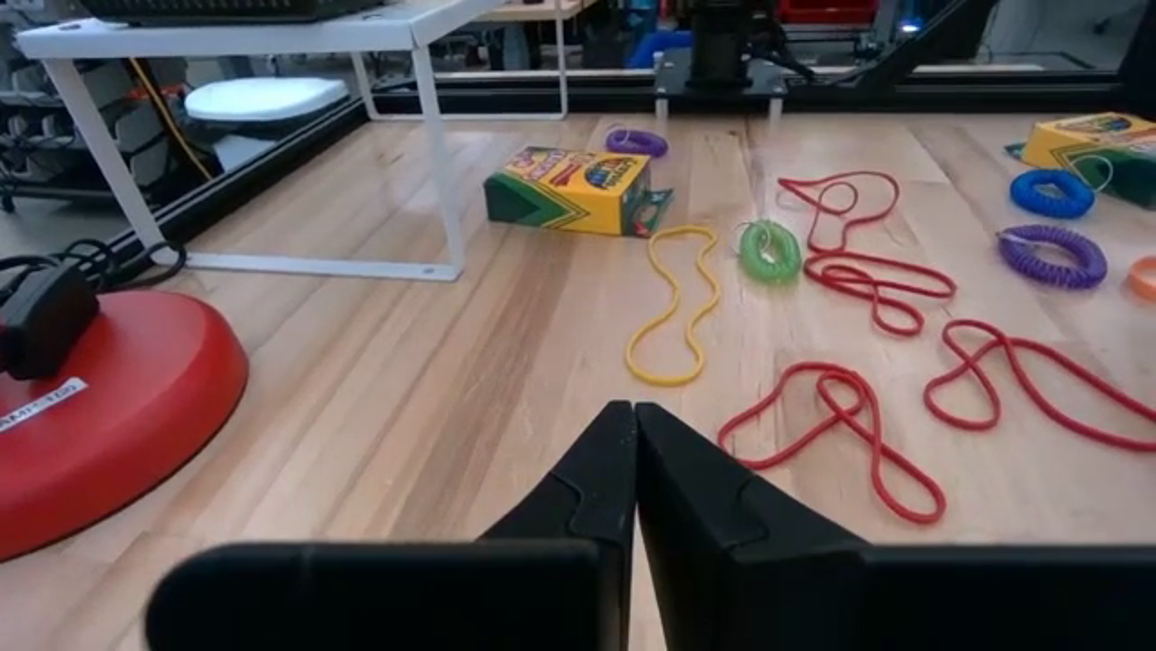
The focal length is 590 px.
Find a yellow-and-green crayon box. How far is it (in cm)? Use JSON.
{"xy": [571, 190], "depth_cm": 37.1}
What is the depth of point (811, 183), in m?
0.424
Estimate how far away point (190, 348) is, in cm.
25.6
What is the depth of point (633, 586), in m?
0.185
